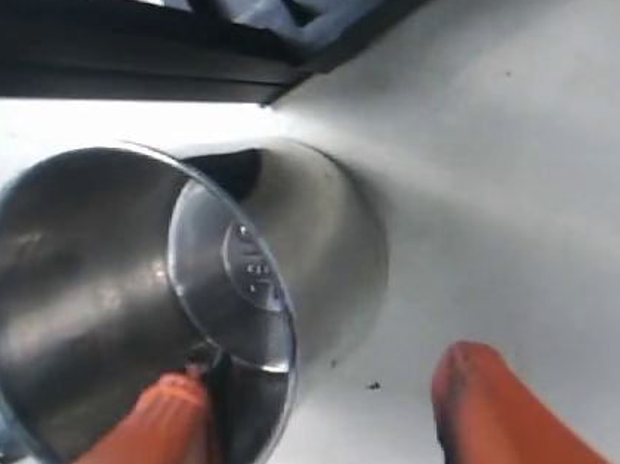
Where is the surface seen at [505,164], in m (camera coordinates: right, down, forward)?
(0.054, -0.019, 0.198)

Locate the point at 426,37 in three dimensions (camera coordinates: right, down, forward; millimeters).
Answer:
(32, -54, 200)

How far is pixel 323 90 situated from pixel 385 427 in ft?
0.345

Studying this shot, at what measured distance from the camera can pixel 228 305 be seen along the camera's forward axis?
224mm

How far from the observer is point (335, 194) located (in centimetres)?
19.6

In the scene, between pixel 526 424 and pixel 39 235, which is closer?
pixel 526 424

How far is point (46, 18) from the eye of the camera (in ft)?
0.375

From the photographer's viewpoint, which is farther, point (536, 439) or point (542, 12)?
point (542, 12)

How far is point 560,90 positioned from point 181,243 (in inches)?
4.61

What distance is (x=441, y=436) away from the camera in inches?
4.74

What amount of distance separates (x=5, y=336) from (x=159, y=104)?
9.2cm

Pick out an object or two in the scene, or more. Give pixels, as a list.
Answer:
- mug (307, 240)

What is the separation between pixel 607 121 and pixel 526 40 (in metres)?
0.030

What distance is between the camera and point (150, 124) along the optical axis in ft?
0.786

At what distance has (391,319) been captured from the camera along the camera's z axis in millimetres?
220

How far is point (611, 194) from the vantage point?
18.9 centimetres

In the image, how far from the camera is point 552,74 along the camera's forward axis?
19.0 centimetres

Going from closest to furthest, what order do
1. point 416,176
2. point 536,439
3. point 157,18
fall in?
point 536,439, point 157,18, point 416,176
